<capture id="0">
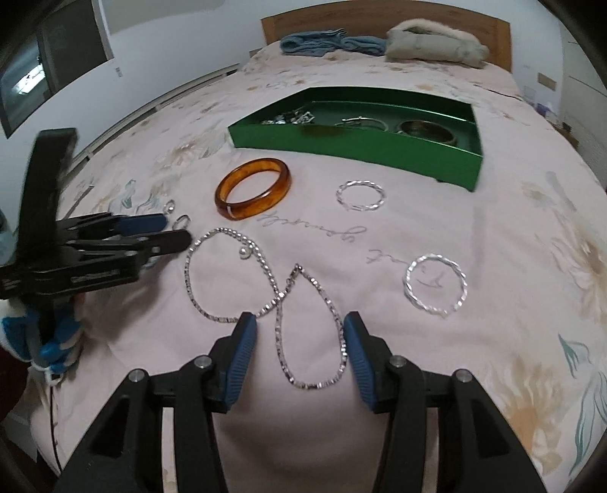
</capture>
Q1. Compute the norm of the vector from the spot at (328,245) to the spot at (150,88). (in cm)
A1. Looks like 198 cm.

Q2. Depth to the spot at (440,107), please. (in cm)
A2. Close to 26 cm.

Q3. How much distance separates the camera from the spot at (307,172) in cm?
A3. The spot at (307,172) sits about 21 cm away.

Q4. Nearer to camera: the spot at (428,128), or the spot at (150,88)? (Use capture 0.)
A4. The closer one is the spot at (428,128).

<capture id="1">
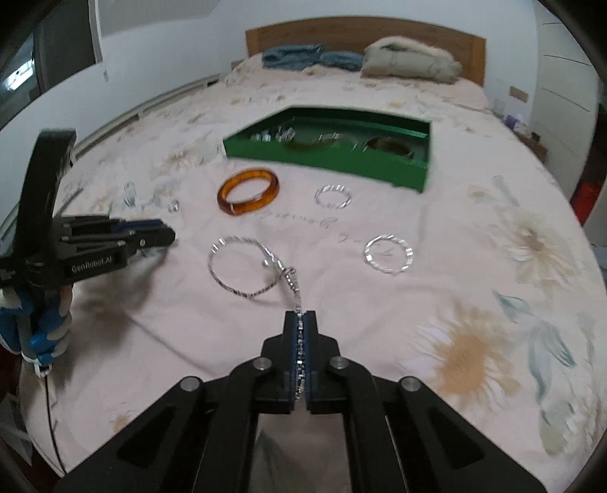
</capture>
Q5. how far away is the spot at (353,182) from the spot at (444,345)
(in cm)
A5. The distance is about 20 cm.

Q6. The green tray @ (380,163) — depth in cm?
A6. The depth is 24 cm.

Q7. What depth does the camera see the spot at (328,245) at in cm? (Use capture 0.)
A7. Maybe 15 cm.

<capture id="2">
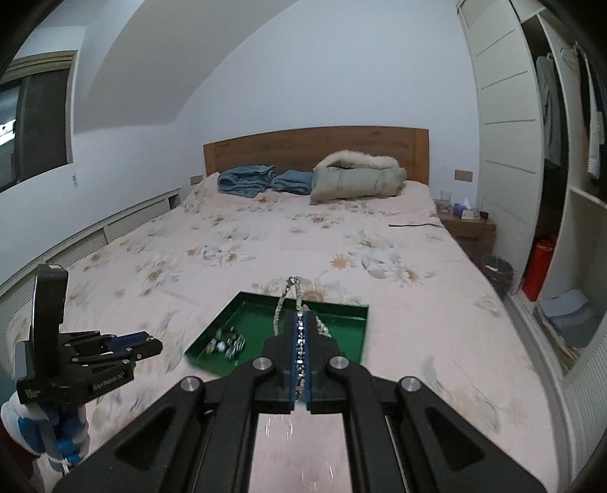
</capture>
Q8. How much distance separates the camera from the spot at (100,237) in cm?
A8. The camera is 135 cm from the spot at (100,237).

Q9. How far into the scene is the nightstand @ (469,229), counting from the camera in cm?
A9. 122 cm from the camera.

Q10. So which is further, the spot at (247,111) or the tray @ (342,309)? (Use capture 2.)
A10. the spot at (247,111)

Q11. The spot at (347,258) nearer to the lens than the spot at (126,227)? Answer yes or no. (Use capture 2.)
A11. yes

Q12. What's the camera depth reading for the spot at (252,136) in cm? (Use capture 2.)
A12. Depth: 170 cm.

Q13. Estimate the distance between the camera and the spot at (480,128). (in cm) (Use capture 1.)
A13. Its depth is about 44 cm.

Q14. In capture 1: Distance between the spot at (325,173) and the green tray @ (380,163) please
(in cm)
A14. Close to 7 cm.

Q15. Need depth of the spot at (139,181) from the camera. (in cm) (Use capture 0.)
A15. Around 30 cm.

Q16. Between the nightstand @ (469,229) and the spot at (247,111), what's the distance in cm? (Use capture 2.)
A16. It's about 189 cm.

